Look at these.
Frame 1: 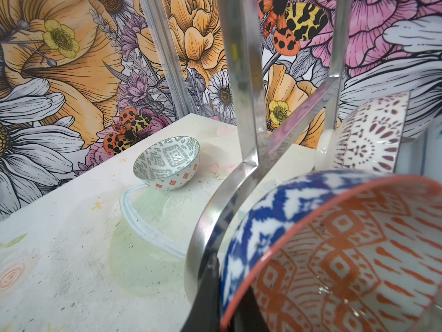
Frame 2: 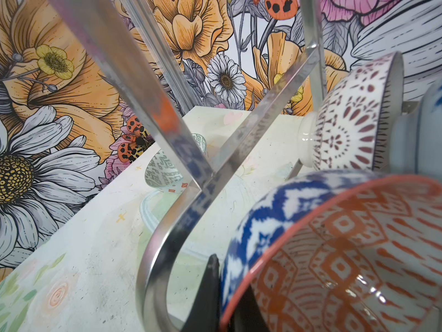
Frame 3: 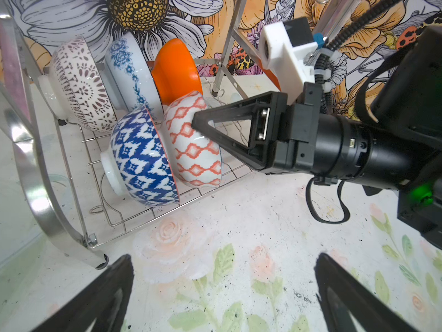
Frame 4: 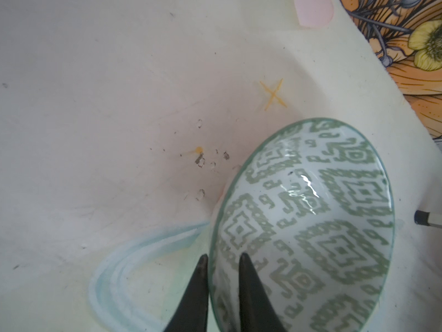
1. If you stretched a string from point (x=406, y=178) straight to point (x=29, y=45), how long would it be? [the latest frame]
35.1 cm.
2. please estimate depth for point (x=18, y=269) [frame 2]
39.7 cm.
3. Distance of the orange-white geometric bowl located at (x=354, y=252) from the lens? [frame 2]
11.9 cm.
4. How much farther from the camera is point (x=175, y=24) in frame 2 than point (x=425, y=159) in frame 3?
29.0 cm.
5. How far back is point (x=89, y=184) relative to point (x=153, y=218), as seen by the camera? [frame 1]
11.3 cm.
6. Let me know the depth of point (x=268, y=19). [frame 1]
31.1 cm.
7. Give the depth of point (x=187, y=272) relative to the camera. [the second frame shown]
24.0 cm.
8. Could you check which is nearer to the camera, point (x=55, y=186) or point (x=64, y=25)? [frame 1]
Point (x=64, y=25).
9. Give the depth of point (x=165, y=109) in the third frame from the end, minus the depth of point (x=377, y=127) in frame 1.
-5.6 cm.
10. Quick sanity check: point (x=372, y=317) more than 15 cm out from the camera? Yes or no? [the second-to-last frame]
No.
